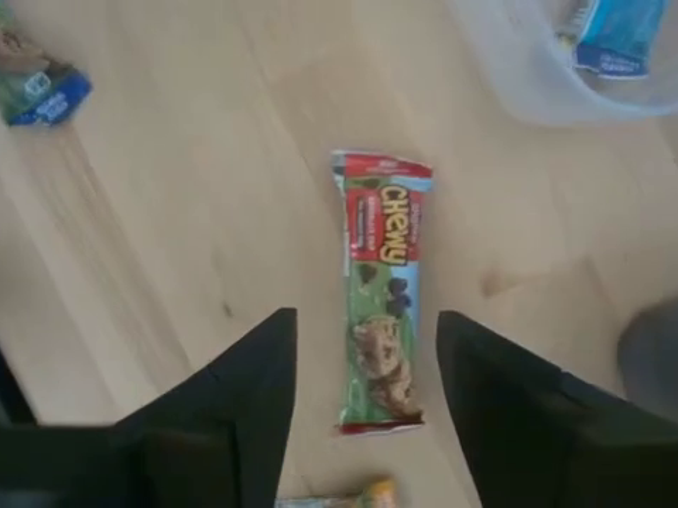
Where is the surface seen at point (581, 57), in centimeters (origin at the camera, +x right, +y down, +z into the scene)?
(9.2, -7.5, 17.6)

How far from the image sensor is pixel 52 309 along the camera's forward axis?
23.0 cm

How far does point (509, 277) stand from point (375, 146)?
85 millimetres

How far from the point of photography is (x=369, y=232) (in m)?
0.193

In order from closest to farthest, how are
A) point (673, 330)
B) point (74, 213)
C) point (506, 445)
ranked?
point (506, 445), point (673, 330), point (74, 213)

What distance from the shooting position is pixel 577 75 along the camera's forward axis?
195mm

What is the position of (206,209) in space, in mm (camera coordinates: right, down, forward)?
(-63, -21, 216)

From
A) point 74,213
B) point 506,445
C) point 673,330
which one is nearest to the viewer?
point 506,445

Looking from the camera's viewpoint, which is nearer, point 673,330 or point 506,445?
point 506,445

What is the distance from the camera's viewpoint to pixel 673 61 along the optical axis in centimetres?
19.3

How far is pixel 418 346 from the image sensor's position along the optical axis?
0.709ft

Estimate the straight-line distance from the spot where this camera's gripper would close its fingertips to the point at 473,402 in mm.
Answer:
34

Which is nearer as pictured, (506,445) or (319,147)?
(506,445)

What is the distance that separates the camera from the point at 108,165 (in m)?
0.218

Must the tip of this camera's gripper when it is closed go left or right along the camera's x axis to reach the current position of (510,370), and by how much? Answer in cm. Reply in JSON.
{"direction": "right", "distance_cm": 2.0}

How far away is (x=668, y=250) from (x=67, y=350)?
29.2 cm

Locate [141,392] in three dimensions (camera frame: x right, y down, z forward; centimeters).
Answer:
(-10.2, 7.2, 23.1)

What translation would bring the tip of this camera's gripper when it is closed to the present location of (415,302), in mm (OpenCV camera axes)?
(27, 3, 90)

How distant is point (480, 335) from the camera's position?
0.283ft

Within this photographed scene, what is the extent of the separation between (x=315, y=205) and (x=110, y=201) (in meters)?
0.102

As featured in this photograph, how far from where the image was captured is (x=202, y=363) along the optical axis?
0.741ft

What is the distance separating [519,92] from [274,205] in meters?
0.118

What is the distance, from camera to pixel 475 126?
0.203 metres

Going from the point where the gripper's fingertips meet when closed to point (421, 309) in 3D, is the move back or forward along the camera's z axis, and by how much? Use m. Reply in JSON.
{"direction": "forward", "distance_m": 0.104}

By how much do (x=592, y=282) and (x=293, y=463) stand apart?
0.544ft

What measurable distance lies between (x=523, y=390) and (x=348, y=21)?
7.23 inches
